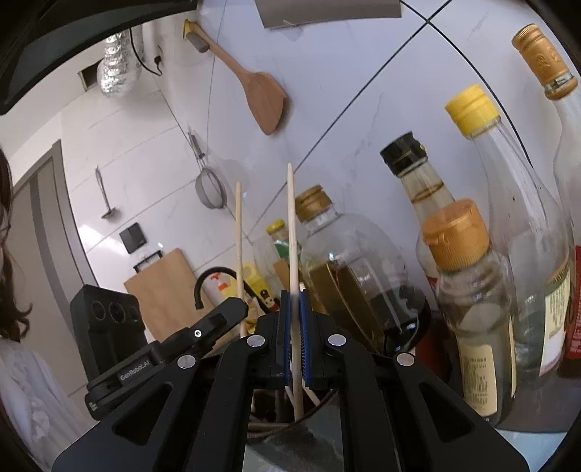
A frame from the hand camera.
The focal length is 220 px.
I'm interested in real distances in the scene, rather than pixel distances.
The point at [133, 318] and the point at [334, 299]: distance?
0.202 meters.
How much is the distance from the point at [292, 145] to the point at [158, 357]?
0.306 meters.
I need the actual distance from the point at [430, 265] to the point at [464, 288], not the on-screen one.
0.061 meters.
Depth of the point at [133, 318] from the viewer?
0.182 meters.
Please report the distance between the lens and the point at [334, 299].
0.163 meters.
When you look at this photo, can you tell me which of the two, the point at [189, 182] or the point at [430, 265], is positioned farther away from the camera that took it?
The point at [189, 182].
Say the depth of the point at [292, 145].
0.309 meters.
